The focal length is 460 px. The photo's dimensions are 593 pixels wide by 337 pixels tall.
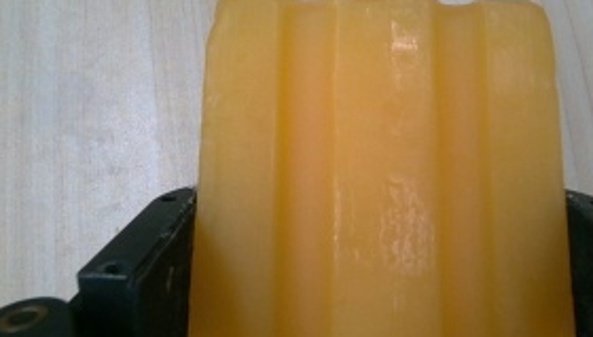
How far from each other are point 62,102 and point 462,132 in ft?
0.528

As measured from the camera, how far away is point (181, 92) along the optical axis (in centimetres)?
18.4

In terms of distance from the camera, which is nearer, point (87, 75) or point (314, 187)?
point (314, 187)

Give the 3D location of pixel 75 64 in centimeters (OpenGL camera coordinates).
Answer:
(-8.7, 4.1, -18.8)

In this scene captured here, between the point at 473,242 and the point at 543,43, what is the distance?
4.0 cm

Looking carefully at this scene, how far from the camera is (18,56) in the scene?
19.0 centimetres

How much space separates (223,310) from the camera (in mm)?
77

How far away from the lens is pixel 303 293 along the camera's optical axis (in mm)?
76

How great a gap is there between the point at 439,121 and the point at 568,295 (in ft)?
0.123

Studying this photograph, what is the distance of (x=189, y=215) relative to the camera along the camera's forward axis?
0.082 metres

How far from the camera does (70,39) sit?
7.51 inches

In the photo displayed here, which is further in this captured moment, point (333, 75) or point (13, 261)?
point (13, 261)

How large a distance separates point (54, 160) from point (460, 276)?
16.1 cm

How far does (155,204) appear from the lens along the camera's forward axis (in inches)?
3.40

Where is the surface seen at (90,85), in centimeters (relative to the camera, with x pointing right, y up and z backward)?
(-8.0, 3.2, -18.6)

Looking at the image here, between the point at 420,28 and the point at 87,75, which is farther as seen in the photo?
the point at 87,75

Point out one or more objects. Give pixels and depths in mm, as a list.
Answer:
- yellow toy [380,219]: 76 mm

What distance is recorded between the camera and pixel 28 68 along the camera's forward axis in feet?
0.620
